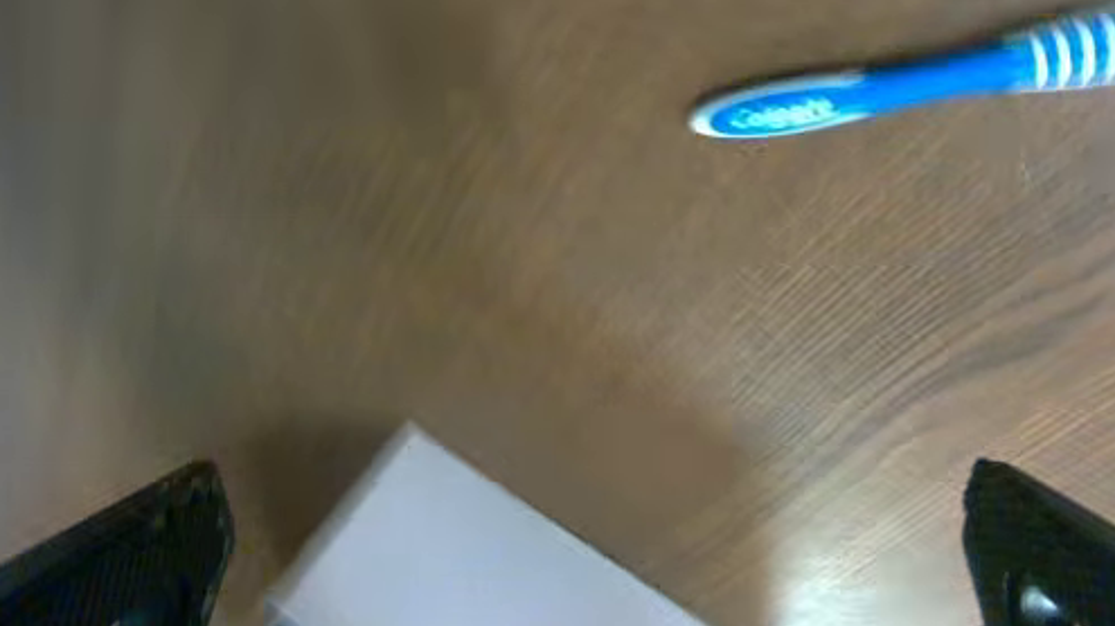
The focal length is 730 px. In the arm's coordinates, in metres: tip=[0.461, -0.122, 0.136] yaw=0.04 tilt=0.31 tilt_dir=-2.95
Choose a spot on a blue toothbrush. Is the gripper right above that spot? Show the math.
Blue toothbrush: at (1005, 55)
Spot straight below the gripper: (730, 145)
Gap right in the image ≈ 0.064 m
Gap up in the image ≈ 0.033 m
Image right, in the arm's axes = (cos(yaw), sin(yaw)) = (cos(0.04), sin(0.04)) = (0.999, 0.040)
Image up, in the arm's axes = (-sin(yaw), cos(yaw)) = (-0.040, 0.999)
Move = gap right × image right + gap up × image up = 0.064 × (0.999, 0.040) + 0.033 × (-0.040, 0.999) = (0.063, 0.036) m
Target = tip + move = (0.461, -0.122) + (0.063, 0.036) = (0.524, -0.086) m
Distance to move = √(0.063² + 0.036²) = 0.073 m
Lined up (within 0.02 m)? 0.073 ≥ 0.02, so no
